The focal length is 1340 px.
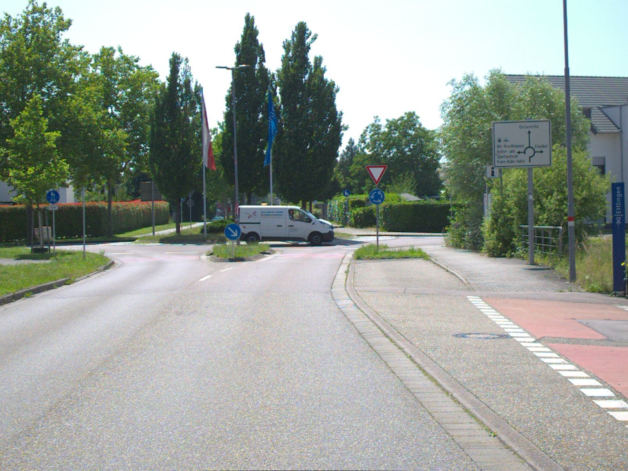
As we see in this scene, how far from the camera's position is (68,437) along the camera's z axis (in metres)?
9.30

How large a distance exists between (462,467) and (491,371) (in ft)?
16.5

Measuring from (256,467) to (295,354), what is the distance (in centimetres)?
695

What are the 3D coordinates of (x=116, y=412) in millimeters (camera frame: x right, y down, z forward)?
(-1541, 1374, 10482)

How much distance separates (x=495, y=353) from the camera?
15052mm

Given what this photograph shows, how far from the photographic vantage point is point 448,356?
1455 centimetres

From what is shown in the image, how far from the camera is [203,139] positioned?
7504cm

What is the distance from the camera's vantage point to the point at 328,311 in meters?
21.6

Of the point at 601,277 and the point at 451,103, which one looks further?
the point at 451,103

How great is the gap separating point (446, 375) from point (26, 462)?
5.50 meters

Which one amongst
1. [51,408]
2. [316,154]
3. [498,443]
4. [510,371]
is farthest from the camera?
[316,154]

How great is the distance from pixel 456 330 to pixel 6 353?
6055 mm

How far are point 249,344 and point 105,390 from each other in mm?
4526

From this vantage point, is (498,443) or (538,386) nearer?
(498,443)

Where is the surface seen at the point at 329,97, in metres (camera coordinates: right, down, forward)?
(0.86, -7.35, 71.87)

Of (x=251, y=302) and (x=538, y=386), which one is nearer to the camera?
(x=538, y=386)

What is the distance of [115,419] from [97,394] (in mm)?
1473

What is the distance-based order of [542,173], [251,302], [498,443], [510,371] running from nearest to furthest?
[498,443]
[510,371]
[251,302]
[542,173]

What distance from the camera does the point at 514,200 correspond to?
4323cm

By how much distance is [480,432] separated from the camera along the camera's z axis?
9586 millimetres

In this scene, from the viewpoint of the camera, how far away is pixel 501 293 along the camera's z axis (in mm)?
26838

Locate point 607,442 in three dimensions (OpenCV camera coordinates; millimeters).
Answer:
(1952, 1370, 8986)

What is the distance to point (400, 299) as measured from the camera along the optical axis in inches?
953
